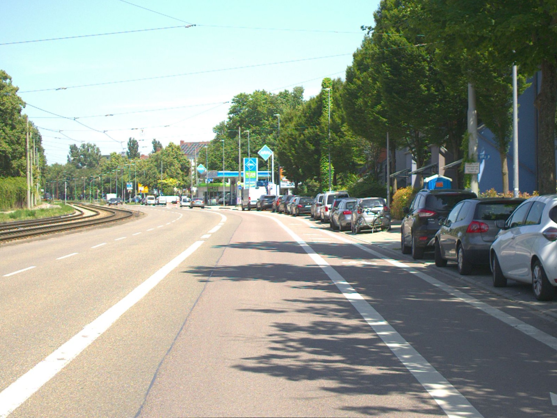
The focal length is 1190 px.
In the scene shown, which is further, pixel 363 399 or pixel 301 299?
pixel 301 299

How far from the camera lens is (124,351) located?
11539 millimetres

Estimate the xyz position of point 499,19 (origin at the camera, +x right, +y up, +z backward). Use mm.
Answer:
(5205, 4438, -28169)

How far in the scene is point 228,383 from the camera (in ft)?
31.9

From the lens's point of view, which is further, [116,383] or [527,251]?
[527,251]

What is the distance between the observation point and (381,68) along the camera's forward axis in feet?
227

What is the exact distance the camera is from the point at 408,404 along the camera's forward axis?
360 inches

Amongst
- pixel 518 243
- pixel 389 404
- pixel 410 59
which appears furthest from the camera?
pixel 410 59

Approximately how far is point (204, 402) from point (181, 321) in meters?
5.57

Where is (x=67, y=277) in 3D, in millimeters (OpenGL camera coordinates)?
(-3984, -1276, -22430)

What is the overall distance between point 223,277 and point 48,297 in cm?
463

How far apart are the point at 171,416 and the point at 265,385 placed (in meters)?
1.66

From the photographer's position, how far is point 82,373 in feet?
33.1

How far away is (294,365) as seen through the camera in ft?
35.6

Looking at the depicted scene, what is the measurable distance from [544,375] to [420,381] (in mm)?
1283

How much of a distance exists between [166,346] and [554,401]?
417 centimetres

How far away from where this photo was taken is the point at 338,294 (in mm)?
18915

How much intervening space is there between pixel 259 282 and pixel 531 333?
7298 millimetres

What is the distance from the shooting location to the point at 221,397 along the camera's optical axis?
352 inches

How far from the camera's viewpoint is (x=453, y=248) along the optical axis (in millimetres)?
25354

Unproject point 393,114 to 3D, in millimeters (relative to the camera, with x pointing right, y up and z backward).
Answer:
(6447, 5300, -67079)

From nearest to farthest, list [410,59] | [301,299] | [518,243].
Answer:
1. [301,299]
2. [518,243]
3. [410,59]

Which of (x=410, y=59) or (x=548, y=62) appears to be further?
(x=410, y=59)
